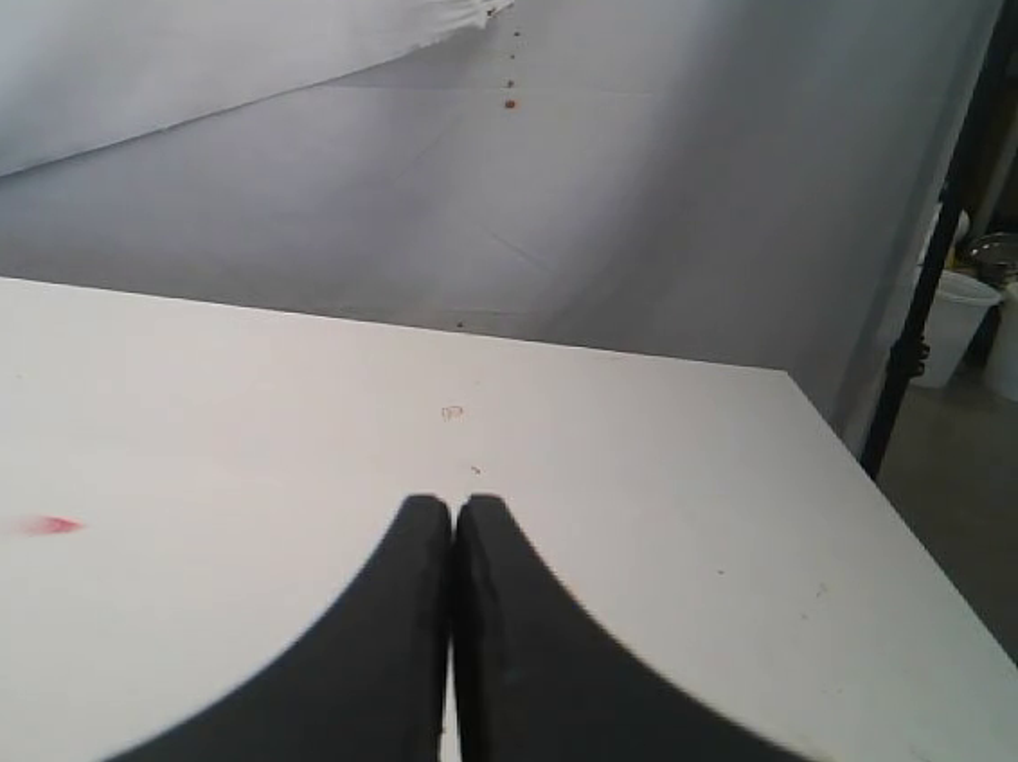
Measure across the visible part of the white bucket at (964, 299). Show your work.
Real size ≈ 32.1 cm
Opposite edges: (939, 387), (972, 279)
Size in pixels = √((972 - 939)² + (387 - 279)²) = 113 px
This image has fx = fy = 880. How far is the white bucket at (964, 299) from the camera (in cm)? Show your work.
Depth = focal length · real size / size in pixels = 880 · 32.1 / 113 = 250.0 cm
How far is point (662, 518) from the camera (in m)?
0.524
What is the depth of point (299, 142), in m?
0.939
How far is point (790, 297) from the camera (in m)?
1.021
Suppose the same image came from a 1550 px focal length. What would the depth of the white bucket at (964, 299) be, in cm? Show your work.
Depth = focal length · real size / size in pixels = 1550 · 32.1 / 113 = 440.3 cm
